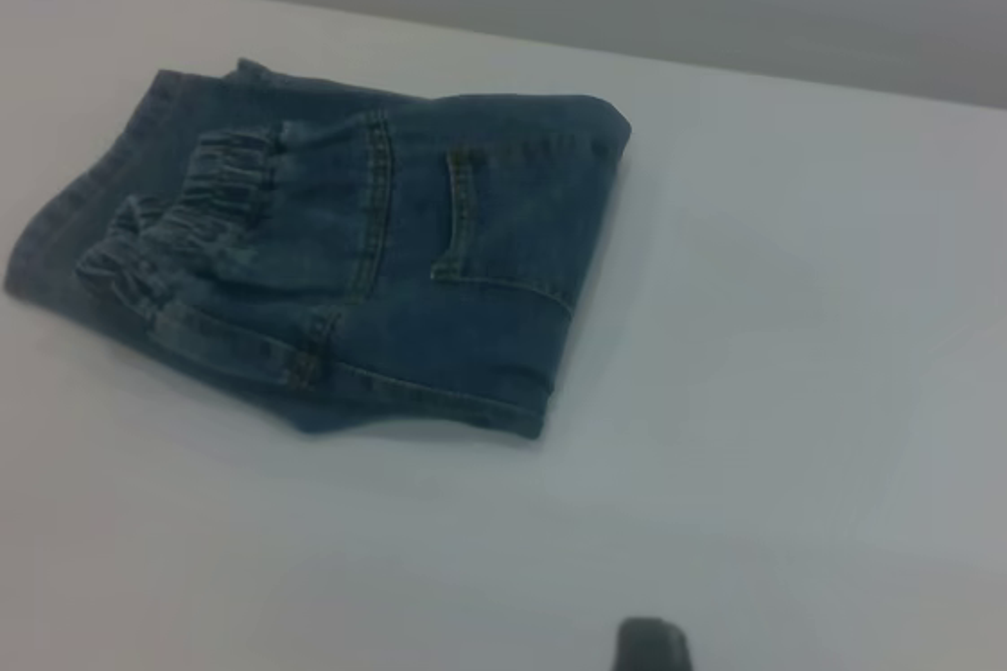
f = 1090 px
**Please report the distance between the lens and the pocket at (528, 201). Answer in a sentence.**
In this image, the depth of the pocket at (528, 201) is roughly 24.1 inches.

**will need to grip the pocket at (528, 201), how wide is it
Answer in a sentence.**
For the pocket at (528, 201), the width is 3.3 inches.

